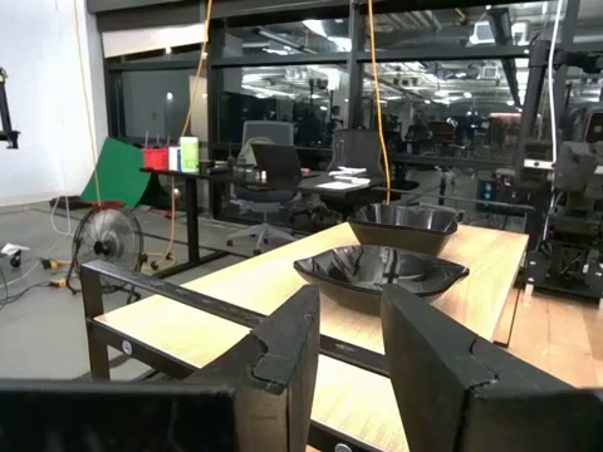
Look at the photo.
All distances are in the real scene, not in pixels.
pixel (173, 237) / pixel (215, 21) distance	8 feet.
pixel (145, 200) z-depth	17 feet.
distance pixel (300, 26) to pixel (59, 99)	9 feet.
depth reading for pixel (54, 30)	15 feet.
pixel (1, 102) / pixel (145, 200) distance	7 feet.
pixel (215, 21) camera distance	14 feet.
